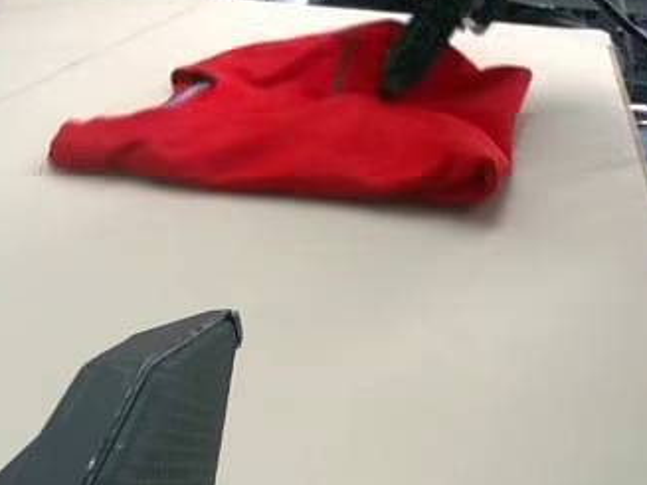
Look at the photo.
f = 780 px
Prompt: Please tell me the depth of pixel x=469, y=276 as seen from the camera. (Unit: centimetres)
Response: I'd estimate 31.3 centimetres.

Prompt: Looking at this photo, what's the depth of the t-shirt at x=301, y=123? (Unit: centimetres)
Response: It's roughly 41.0 centimetres from the lens.

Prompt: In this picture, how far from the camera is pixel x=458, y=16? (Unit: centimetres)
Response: Roughly 46.7 centimetres.

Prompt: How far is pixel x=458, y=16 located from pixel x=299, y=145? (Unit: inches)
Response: About 5.7 inches apart.

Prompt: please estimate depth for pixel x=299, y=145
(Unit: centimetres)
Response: Depth: 39.6 centimetres.

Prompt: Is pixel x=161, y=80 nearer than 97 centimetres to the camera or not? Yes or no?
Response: yes

